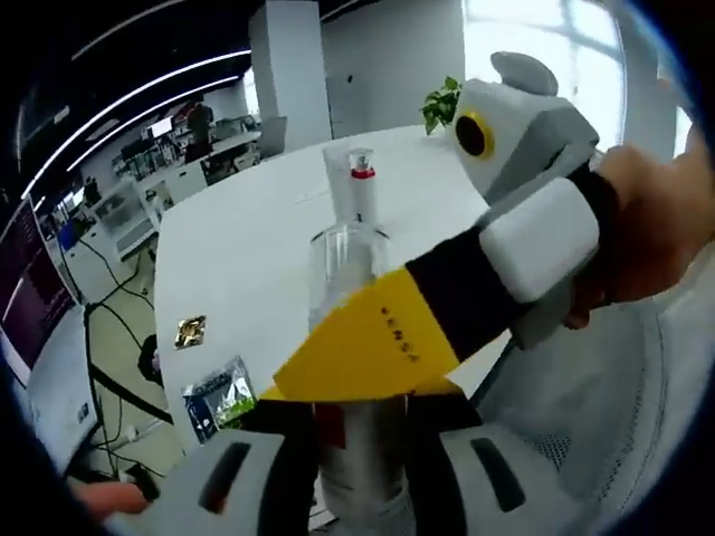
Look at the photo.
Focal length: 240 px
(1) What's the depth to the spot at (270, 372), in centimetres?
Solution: 26.8
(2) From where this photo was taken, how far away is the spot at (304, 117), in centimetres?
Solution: 242.6
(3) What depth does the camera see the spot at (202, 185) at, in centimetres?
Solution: 179.0
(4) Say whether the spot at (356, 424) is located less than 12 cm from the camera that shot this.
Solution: yep
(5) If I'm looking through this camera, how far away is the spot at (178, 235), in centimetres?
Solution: 57.3
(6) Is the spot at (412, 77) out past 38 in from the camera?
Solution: yep
